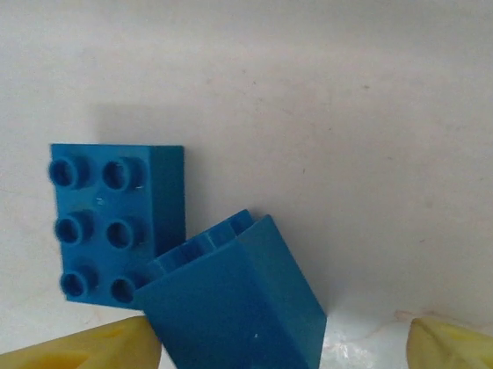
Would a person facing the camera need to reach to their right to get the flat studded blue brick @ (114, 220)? yes
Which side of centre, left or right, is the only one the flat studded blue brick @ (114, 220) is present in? left
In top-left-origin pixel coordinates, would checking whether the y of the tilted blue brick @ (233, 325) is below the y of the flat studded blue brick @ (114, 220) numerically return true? no
